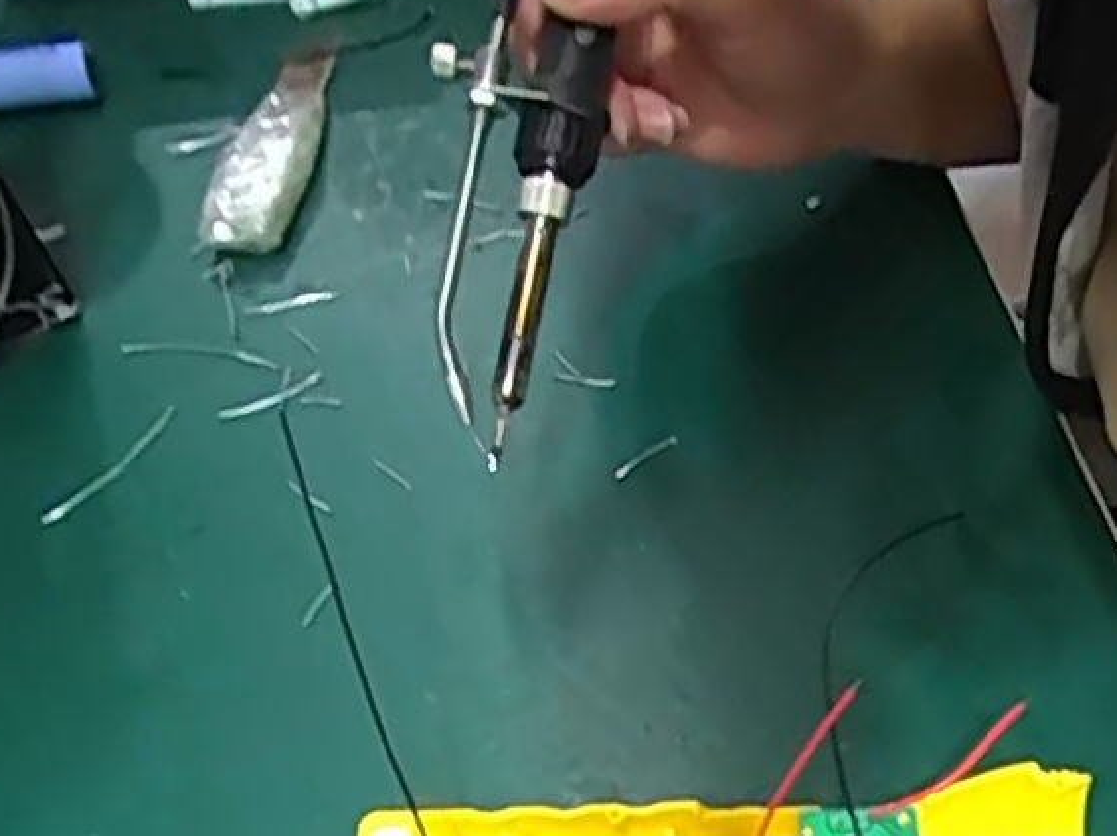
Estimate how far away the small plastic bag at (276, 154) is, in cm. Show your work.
Endpoints: (319, 52), (229, 254)
Physical size ≈ 7.4 cm
Size in the image = √((319 - 229)² + (254 - 52)²) = 221 px
Focal length ≈ 1250 px
Depth = focal length × physical size / size in the image = 1250 × 7.4 / 221 = 41.9 cm
